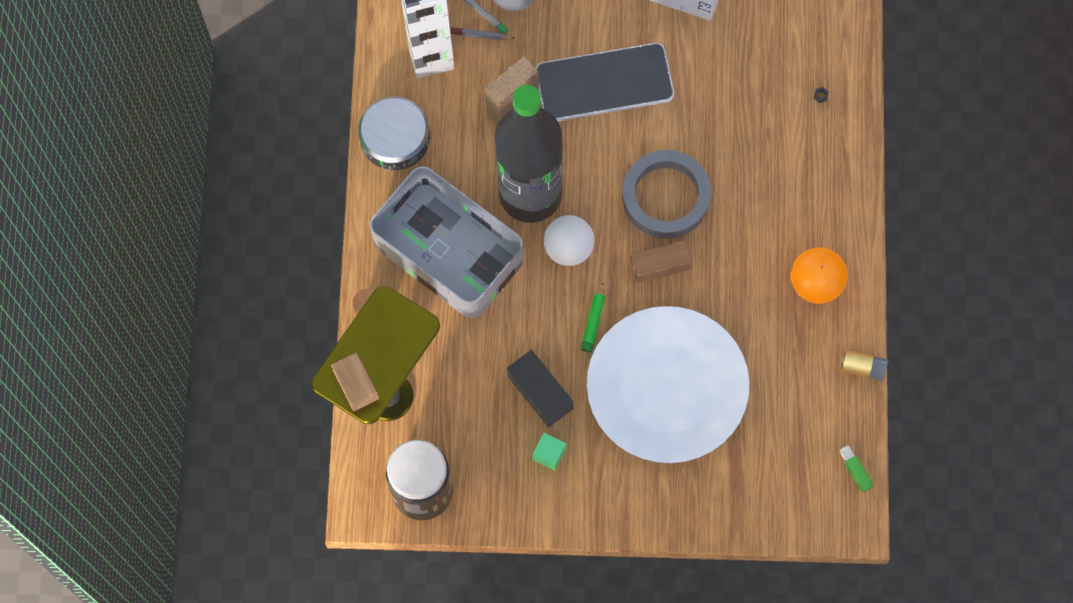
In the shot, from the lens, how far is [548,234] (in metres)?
2.731

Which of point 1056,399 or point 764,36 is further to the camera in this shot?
point 1056,399

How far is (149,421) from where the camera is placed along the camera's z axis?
11.083 feet

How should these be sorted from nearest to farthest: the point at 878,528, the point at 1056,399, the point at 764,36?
the point at 878,528, the point at 764,36, the point at 1056,399

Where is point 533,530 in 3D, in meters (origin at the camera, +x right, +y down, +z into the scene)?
(-0.003, 0.263, 2.675)

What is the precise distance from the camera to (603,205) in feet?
9.158

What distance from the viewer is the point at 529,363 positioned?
8.842 feet

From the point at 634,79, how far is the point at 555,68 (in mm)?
97

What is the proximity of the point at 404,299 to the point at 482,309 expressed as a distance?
193 millimetres

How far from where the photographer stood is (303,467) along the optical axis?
11.978ft

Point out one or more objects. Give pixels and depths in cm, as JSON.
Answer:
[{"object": "plate", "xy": [668, 384], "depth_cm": 272.0}, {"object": "marker", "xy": [593, 320], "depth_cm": 273.4}]

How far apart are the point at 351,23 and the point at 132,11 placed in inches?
29.30

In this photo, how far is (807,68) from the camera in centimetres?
284.1

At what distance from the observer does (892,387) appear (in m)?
3.678

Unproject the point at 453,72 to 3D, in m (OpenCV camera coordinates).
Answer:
(-0.101, -0.280, 2.845)

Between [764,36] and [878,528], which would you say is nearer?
[878,528]

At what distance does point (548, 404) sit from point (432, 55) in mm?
448

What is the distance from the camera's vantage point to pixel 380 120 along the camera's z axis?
2790 mm
